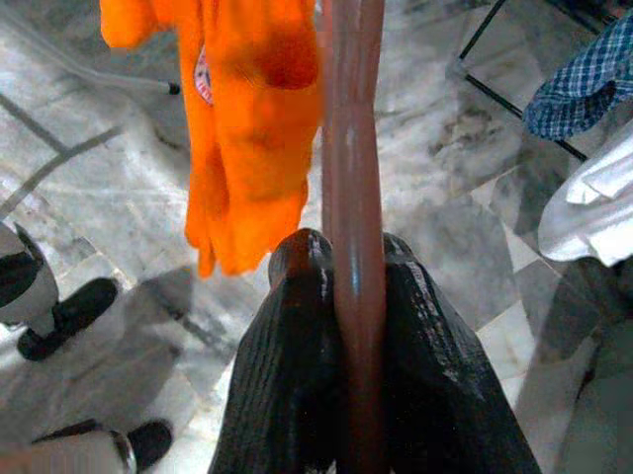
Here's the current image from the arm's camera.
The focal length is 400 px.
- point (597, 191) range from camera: 0.771 metres
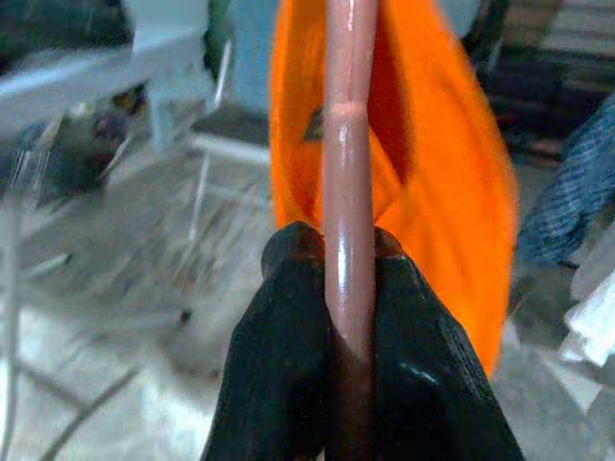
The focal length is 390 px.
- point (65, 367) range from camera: 0.933 metres
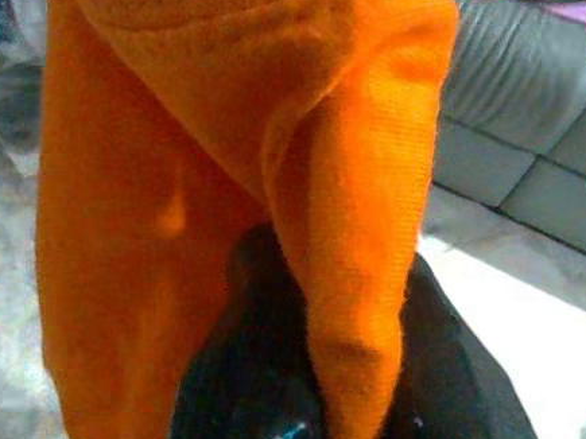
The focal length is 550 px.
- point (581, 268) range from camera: 1.097 metres
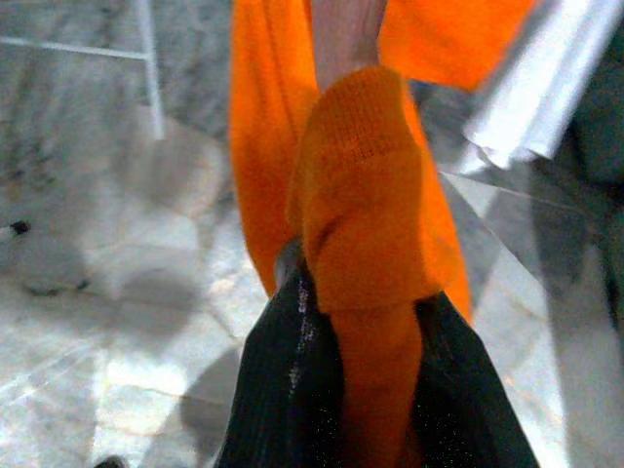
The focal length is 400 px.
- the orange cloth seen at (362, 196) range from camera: 0.061 metres
